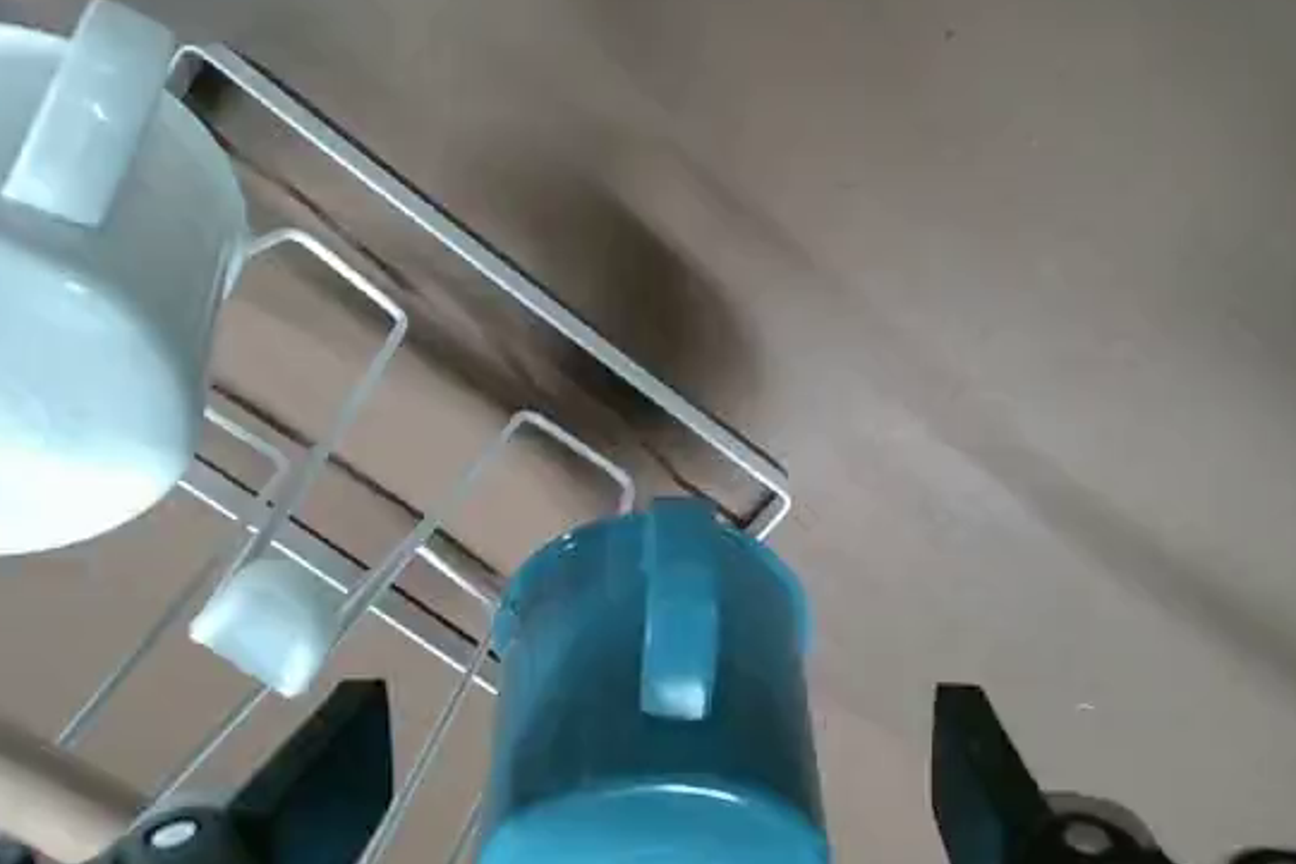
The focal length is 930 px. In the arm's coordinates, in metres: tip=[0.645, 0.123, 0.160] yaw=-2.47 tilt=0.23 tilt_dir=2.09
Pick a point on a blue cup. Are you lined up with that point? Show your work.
Blue cup: pixel (655, 745)
Spot straight below the gripper: (670, 672)
Offset right in the image ≈ -0.002 m
Offset up in the image ≈ -0.010 m
Image right, in the arm's axes = (cos(yaw), sin(yaw)) = (cos(-2.47), sin(-2.47)) = (-0.783, -0.622)
Image up, in the arm's axes = (-sin(yaw), cos(yaw)) = (0.622, -0.783)
Move = offset right × image right + offset up × image up = -0.002 × (-0.783, -0.622) + (-0.010) × (0.622, -0.783) = (-0.005, 0.009) m
Goal = tip + move = (0.645, 0.123) + (-0.005, 0.009) = (0.640, 0.132) m
Length of the move = √((-0.005)² + 0.009²) = 0.010 m
Lined up (within 0.02 m)? 0.010 < 0.02, so yes
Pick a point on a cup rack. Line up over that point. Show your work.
Cup rack: pixel (501, 274)
Spot straight below the gripper: (670, 672)
Offset right in the image ≈ -0.069 m
Offset up in the image ≈ 0.036 m
Image right, in the arm's axes = (cos(yaw), sin(yaw)) = (cos(-2.47), sin(-2.47)) = (-0.783, -0.622)
Image up, in the arm's axes = (-sin(yaw), cos(yaw)) = (0.622, -0.783)
Move = offset right × image right + offset up × image up = -0.069 × (-0.783, -0.622) + 0.036 × (0.622, -0.783) = (0.076, 0.015) m
Goal = tip + move = (0.645, 0.123) + (0.076, 0.015) = (0.721, 0.138) m
Length of the move = √(0.076² + 0.015²) = 0.077 m
Lined up before moving (within 0.02 m)? 0.077 ≥ 0.02, so no
